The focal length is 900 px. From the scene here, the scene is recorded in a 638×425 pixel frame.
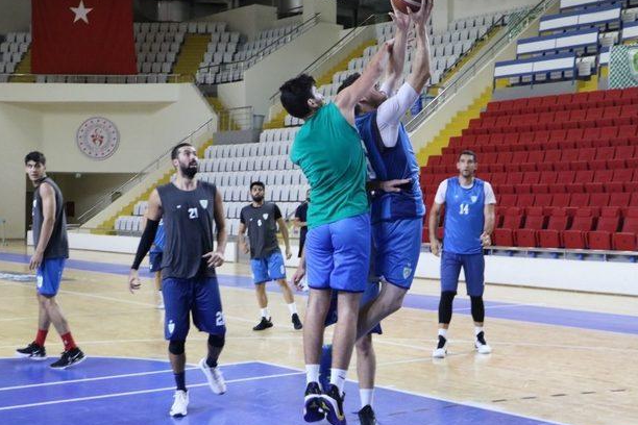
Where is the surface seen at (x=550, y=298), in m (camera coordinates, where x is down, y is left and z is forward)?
(1.30, -3.49, 13.47)

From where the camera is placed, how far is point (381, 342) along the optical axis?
29.1 feet

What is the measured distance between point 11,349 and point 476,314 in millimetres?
4346

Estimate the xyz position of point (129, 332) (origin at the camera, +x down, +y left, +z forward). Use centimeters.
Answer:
(128, 201, 953)

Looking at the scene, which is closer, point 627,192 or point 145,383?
point 145,383

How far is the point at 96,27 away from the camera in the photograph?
92.0ft

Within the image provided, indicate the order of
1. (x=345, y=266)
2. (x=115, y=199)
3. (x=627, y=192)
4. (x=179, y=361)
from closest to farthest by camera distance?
1. (x=345, y=266)
2. (x=179, y=361)
3. (x=627, y=192)
4. (x=115, y=199)

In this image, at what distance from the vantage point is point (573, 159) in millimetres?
17459

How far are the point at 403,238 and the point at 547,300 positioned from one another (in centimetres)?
864

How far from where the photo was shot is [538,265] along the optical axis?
49.2 feet

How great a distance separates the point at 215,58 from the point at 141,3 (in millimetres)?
7890

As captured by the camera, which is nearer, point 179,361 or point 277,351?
point 179,361

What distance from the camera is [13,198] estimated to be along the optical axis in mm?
29162

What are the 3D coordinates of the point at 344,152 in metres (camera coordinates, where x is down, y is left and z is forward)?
(-0.32, -0.14, 4.76)

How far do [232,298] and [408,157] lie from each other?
27.4ft

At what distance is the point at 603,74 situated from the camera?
21.0 meters

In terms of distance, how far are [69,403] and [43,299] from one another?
179cm

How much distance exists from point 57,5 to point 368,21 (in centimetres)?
1104

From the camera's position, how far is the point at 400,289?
5.11 m

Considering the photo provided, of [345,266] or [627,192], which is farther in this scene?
[627,192]

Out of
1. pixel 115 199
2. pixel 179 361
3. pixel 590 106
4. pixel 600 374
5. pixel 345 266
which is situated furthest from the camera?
pixel 115 199

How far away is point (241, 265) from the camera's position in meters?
19.9

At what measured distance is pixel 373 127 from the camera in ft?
16.3
